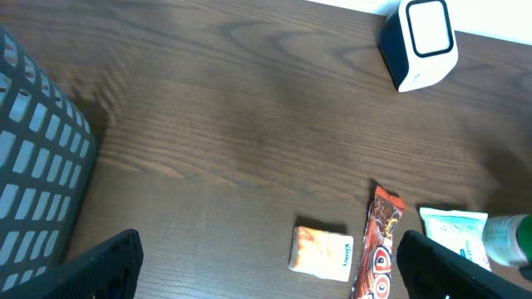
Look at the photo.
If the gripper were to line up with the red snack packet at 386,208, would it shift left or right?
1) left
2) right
2
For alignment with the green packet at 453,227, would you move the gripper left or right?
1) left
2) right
2
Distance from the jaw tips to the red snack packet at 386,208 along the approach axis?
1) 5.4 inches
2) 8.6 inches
2
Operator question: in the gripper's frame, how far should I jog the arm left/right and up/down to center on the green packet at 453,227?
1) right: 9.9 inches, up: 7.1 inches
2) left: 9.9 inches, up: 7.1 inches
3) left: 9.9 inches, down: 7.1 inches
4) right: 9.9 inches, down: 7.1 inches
4
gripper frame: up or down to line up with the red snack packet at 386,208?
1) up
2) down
2
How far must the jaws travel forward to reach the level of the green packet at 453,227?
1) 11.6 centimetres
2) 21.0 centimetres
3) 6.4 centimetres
2
